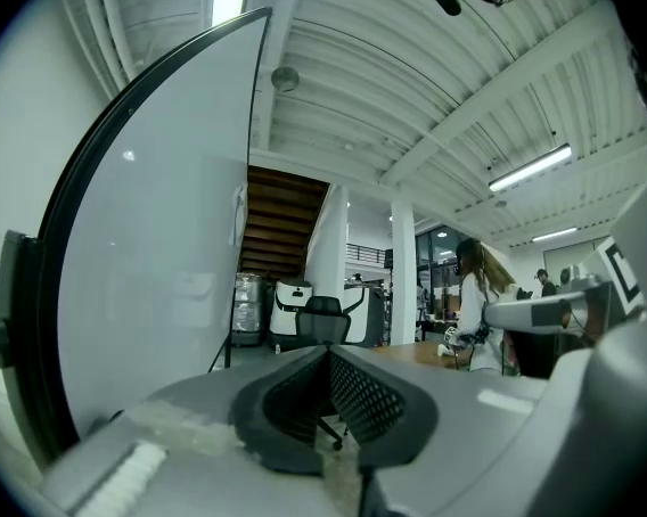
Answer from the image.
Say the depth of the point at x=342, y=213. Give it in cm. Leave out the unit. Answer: 218.8
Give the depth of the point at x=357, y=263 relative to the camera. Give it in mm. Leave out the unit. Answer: 4289
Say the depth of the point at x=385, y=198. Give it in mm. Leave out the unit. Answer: 2429
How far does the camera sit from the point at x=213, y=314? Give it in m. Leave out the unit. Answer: 0.532
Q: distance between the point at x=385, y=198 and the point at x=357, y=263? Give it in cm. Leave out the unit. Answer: 212.8
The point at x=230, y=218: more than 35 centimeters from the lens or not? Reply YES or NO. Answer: YES.
